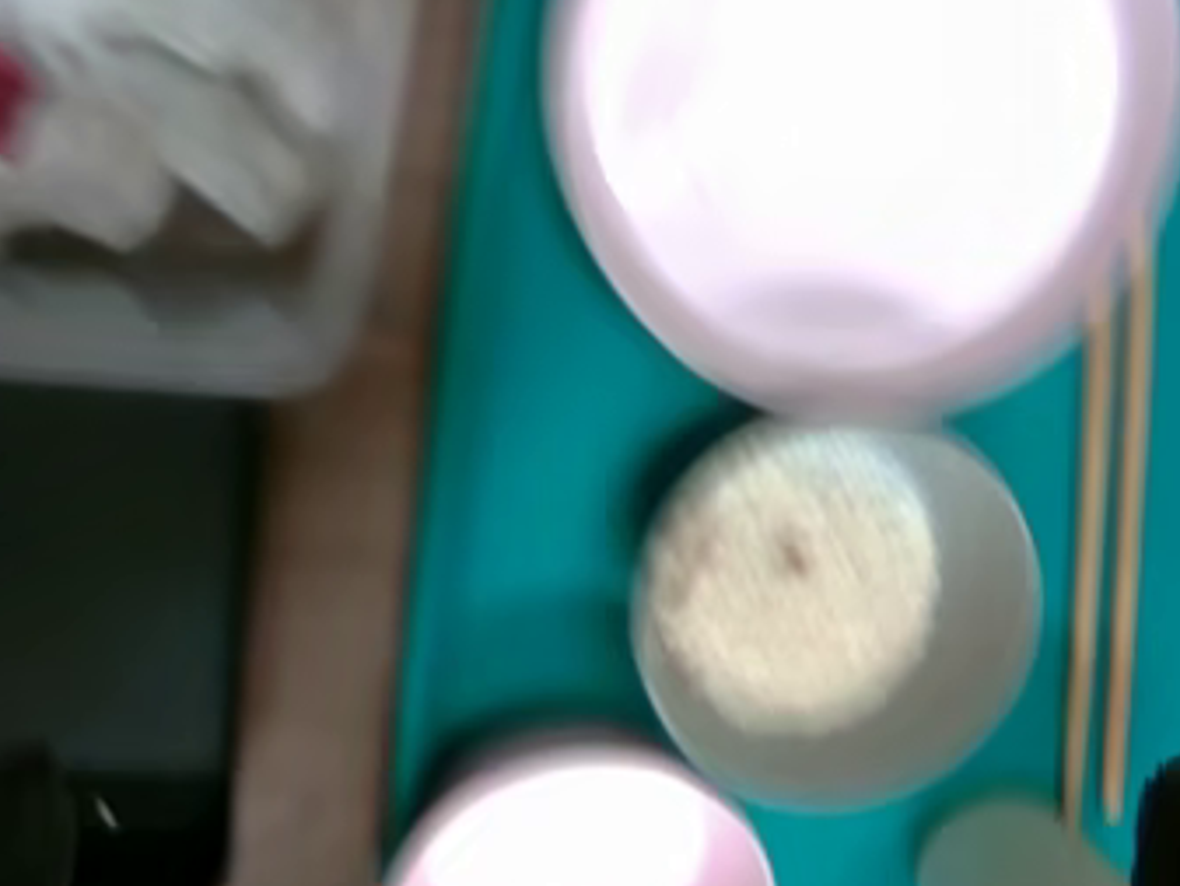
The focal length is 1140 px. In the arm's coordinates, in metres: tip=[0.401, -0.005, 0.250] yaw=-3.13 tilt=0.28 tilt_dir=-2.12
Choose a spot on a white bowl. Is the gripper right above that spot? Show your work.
White bowl: pixel (866, 64)
Where the gripper would land: (475, 330)
Error right in the image ≈ 0.114 m
Error up in the image ≈ 0.078 m
Image right, in the arm's axes = (cos(yaw), sin(yaw)) = (cos(-3.13), sin(-3.13)) = (-1.000, -0.012)
Image up, in the arm's axes = (-sin(yaw), cos(yaw)) = (0.012, -1.000)
Move = error right · image right + error up · image up = 0.114 · (-1.000, -0.012) + 0.078 · (0.012, -1.000) = (-0.113, -0.079) m
New position = tip + move = (0.401, -0.005) + (-0.113, -0.079) = (0.288, -0.084) m
Length of the move = √((-0.113)² + (-0.079)²) = 0.138 m
Lined up (within 0.02 m)? 0.138 ≥ 0.02, so no
